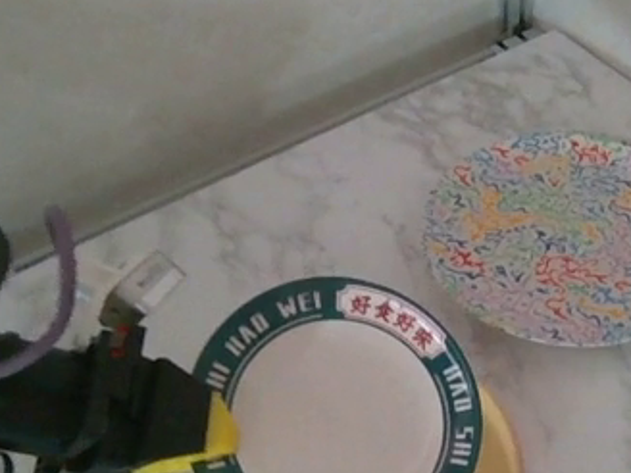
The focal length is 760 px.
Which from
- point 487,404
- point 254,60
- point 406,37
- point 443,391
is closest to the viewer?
point 443,391

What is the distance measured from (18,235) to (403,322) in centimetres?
48.3

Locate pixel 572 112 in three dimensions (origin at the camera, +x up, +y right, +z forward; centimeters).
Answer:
(13.1, 27.1, 78.2)

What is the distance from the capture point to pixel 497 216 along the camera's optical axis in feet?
2.21

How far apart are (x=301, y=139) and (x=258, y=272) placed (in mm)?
193

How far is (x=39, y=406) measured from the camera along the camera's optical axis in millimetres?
372

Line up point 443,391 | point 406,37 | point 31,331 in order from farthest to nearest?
point 406,37
point 31,331
point 443,391

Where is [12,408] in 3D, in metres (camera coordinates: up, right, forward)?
(-0.081, -0.141, 0.367)

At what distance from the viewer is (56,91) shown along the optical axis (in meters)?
0.73

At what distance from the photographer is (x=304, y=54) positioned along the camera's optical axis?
2.767ft

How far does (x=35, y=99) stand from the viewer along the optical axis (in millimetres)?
727

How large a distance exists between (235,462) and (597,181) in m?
0.43

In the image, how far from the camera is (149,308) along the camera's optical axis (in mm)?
442

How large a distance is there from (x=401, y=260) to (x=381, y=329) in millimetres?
202

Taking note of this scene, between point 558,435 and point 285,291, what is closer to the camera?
point 285,291

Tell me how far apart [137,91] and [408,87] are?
291 millimetres

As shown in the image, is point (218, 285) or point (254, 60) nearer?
point (218, 285)

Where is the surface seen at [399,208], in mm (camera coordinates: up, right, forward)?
(26, 81, 726)

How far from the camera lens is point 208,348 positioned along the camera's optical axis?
1.536 ft

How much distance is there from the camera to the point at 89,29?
2.337ft

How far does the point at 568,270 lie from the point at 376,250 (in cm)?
17.4

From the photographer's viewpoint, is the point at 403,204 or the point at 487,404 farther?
the point at 403,204

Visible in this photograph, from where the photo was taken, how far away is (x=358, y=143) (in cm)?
79.8
